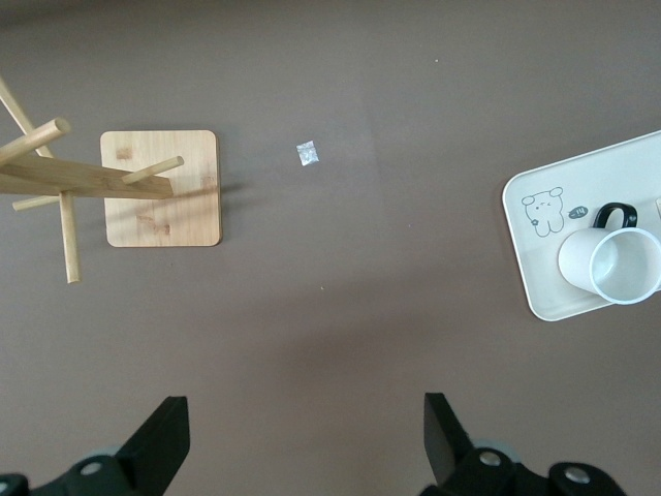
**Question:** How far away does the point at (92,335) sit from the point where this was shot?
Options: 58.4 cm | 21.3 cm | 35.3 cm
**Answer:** 58.4 cm

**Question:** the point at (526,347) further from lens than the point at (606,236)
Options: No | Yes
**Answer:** Yes

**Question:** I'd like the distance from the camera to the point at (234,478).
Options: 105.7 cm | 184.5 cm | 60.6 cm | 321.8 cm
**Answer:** 60.6 cm

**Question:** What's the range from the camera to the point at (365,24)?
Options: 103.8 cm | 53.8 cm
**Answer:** 53.8 cm

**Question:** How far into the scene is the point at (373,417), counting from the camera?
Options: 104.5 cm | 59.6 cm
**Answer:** 59.6 cm

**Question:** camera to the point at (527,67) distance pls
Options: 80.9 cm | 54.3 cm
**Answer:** 54.3 cm

